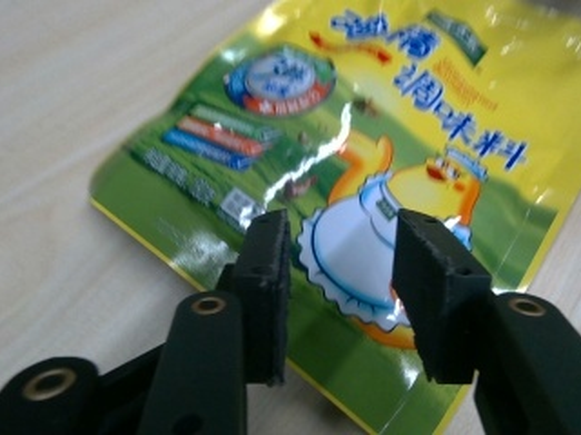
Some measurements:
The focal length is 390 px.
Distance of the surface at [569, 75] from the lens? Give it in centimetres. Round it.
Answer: 16
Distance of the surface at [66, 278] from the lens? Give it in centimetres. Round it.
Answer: 14
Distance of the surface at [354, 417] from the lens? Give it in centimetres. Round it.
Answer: 11
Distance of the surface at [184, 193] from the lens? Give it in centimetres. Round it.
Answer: 13
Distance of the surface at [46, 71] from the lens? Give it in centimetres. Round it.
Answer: 17
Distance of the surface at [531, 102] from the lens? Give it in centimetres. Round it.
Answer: 16
